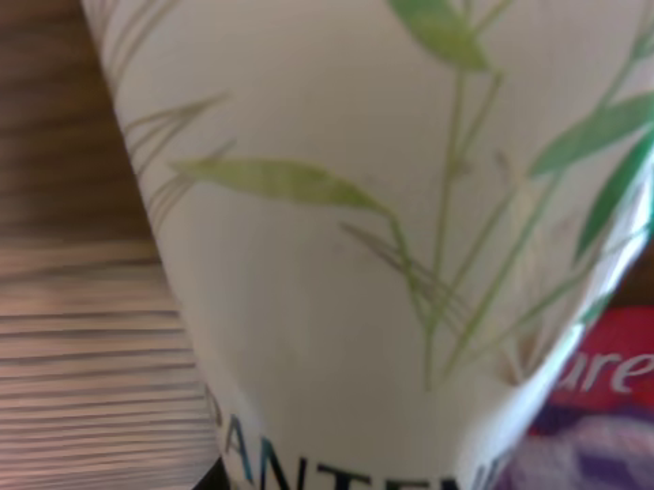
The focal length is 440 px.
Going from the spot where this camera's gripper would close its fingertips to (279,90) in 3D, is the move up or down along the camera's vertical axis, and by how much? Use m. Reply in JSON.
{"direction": "up", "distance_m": 0.060}

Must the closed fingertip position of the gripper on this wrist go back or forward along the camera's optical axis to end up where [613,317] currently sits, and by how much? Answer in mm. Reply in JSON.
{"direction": "forward", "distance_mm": 19}

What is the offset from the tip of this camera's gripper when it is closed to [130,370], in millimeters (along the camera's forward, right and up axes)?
(10, -46, 4)

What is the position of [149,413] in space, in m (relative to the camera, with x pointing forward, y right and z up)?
(0.113, -0.046, -0.043)

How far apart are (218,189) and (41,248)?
0.132ft

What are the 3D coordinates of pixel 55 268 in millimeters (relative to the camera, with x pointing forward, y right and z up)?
(90, -56, -5)

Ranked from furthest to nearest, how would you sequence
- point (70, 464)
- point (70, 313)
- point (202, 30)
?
point (70, 464) > point (70, 313) > point (202, 30)

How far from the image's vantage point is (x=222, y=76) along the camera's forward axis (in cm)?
7.3

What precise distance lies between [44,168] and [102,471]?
0.295 feet

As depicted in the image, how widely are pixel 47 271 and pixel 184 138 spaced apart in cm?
4.3

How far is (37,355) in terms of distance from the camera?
0.10m

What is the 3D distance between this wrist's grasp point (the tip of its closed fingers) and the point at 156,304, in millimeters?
42

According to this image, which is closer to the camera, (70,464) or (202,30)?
(202,30)

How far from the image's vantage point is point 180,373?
0.351 feet

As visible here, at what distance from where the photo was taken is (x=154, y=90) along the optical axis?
2.93 inches

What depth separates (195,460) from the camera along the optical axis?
123mm

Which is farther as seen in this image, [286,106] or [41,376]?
[41,376]

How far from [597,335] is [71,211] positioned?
12.7 cm

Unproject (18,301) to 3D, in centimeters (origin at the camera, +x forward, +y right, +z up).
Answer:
(9.3, -6.6, -1.2)

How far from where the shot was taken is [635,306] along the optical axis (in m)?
0.11

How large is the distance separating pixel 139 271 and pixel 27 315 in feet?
0.09

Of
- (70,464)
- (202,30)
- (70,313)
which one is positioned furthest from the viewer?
(70,464)

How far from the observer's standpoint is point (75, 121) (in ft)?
0.25

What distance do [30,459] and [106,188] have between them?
8.7cm

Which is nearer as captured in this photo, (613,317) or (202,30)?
(202,30)

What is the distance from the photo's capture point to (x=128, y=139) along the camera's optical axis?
0.08 m

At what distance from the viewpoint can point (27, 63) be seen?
0.07 m
